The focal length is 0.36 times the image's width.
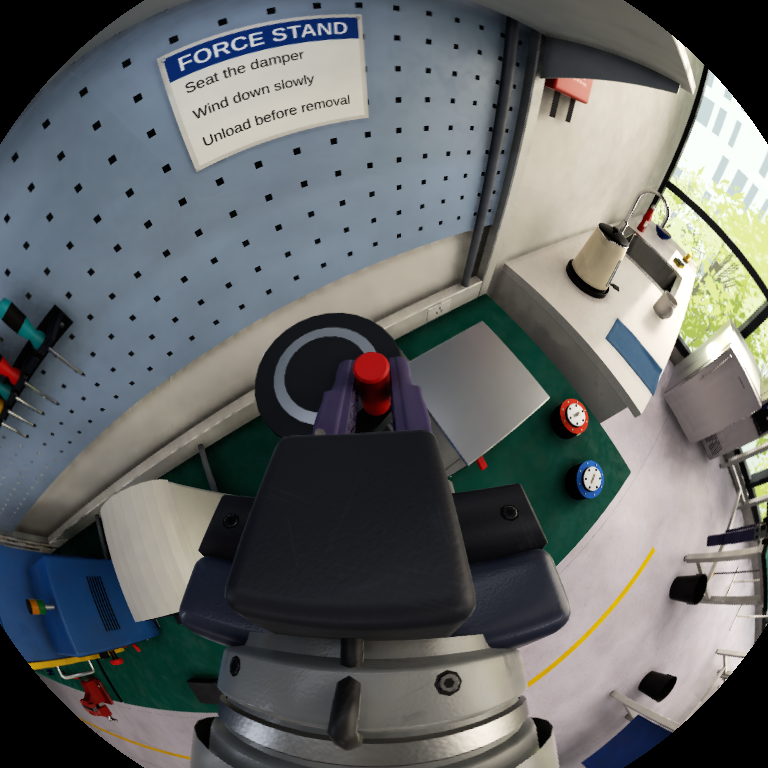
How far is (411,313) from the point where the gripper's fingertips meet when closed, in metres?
0.511

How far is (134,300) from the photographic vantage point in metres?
0.249

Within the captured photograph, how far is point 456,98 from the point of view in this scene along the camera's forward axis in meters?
0.240

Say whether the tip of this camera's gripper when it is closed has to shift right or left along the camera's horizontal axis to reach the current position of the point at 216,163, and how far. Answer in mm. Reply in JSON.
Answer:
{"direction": "left", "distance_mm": 182}

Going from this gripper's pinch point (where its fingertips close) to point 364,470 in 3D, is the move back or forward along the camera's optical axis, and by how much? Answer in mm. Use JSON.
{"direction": "back", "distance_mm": 126}

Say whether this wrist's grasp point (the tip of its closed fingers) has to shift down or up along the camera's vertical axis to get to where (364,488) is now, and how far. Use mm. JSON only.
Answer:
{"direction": "down", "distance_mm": 24}

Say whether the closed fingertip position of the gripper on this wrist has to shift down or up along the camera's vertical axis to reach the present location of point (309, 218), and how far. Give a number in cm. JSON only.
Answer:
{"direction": "up", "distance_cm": 22.8}

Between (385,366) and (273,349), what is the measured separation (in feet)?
0.358

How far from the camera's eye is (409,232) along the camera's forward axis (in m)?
0.452

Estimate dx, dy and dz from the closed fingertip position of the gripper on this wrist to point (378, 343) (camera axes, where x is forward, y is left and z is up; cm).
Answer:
(2.7, -0.2, 2.1)

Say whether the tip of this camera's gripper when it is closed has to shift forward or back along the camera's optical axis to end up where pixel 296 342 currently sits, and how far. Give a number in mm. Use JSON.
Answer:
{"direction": "forward", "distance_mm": 29}

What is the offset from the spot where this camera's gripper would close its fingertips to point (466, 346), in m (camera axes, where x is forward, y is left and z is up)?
(0.249, -0.137, 0.051)

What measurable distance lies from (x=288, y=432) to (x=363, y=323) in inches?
3.82

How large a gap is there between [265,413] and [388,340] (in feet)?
0.332

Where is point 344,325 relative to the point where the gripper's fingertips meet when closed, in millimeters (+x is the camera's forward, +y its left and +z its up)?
(35, 24, 36)

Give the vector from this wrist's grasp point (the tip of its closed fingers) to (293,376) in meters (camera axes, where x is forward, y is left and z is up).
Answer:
(0.017, 0.058, -0.003)

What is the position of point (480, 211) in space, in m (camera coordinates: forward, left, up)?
(0.476, -0.206, 0.367)

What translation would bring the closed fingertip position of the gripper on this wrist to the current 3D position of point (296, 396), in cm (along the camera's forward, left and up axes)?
(1.0, 5.3, -1.7)

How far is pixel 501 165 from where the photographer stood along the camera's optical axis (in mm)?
394

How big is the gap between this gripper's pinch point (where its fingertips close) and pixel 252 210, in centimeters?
28.8
